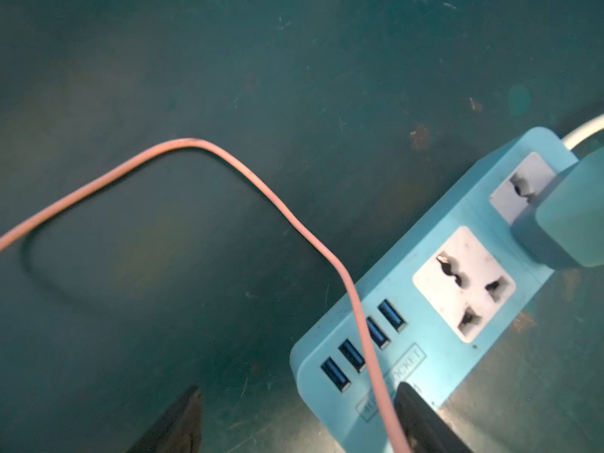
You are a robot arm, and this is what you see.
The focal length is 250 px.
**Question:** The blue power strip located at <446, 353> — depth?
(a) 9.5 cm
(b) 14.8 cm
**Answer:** a

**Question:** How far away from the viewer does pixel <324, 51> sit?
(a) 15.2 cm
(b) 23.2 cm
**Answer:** a

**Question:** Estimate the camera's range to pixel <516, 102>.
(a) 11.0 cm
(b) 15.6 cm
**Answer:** b

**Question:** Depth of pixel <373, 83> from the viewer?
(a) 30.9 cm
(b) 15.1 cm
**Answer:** b

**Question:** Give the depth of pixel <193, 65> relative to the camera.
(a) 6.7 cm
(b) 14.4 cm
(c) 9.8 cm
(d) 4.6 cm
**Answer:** b

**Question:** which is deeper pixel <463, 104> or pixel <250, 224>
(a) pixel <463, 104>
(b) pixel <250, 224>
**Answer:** a

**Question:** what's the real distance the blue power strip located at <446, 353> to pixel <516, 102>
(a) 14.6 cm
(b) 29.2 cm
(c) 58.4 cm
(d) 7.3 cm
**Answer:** a

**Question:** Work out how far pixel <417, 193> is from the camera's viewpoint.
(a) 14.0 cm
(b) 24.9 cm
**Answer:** a

